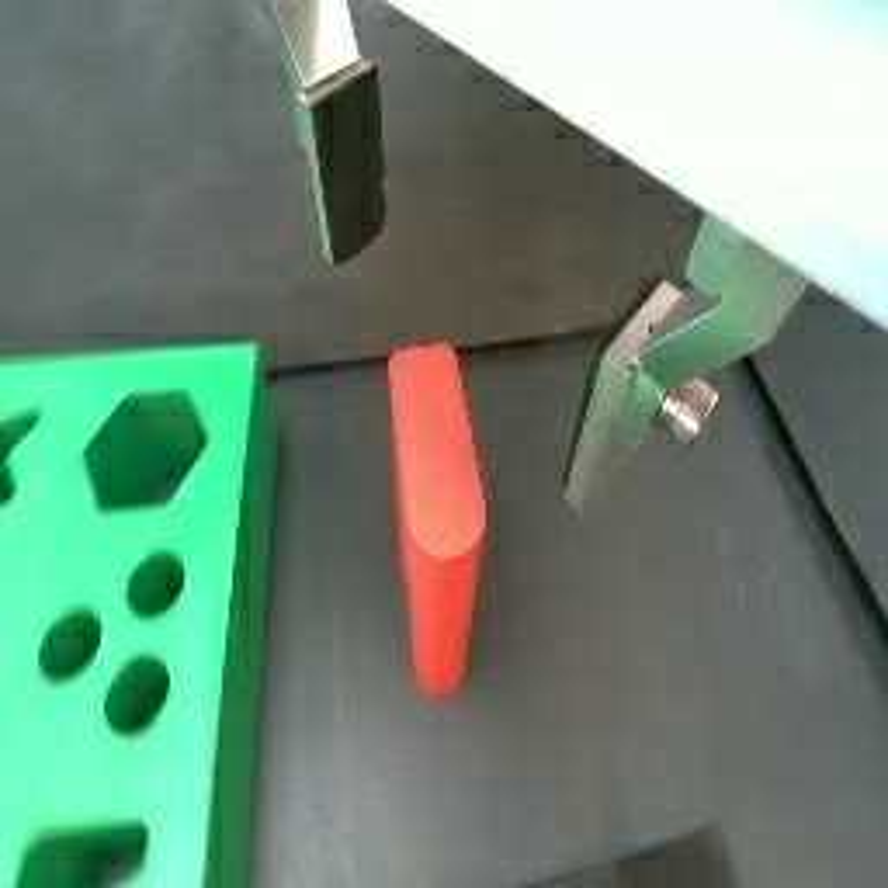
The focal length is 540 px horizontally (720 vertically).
Find the true width of the red block at <442, 515>. Use millimeters. Leave out the unit.
25
depth from camera for the red block at <442, 515>
Use millimeters. Leave out the unit.
162
